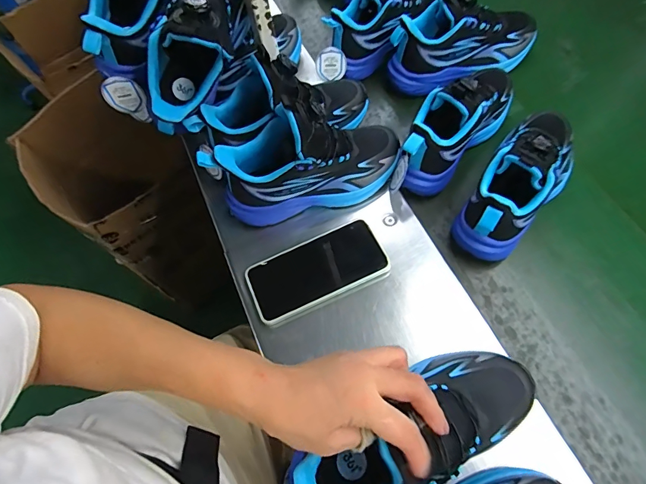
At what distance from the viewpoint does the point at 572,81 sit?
608 mm

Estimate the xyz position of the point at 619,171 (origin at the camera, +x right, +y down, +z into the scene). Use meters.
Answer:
(0.387, -0.093, 0.531)

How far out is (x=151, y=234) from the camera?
86.8 centimetres

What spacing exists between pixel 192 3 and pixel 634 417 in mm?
595

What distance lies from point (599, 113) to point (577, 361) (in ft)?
1.207

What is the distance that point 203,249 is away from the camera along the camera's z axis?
1019mm

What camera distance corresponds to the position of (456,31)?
0.538 metres

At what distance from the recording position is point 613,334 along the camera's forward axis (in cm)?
44.6

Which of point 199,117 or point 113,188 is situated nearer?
point 199,117

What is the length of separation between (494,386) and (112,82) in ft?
1.684

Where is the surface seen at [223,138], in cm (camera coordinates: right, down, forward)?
(-12.0, -12.4, 47.4)

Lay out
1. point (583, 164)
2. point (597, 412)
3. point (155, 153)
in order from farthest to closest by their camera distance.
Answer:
point (155, 153), point (583, 164), point (597, 412)

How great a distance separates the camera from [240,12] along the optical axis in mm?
463

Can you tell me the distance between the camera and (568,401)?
422 millimetres

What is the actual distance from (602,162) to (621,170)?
0.024m

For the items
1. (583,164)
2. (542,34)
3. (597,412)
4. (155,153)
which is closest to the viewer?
(597,412)

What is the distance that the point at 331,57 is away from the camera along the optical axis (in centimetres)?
60.3

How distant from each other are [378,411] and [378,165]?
1.009 ft

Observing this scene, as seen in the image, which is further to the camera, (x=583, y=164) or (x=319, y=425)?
(x=583, y=164)

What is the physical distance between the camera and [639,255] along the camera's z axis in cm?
48.5

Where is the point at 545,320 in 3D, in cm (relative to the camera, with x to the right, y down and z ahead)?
(24.9, 8.8, 45.8)

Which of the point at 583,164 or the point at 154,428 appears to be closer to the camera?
the point at 154,428

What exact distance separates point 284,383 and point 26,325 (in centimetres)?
17.6
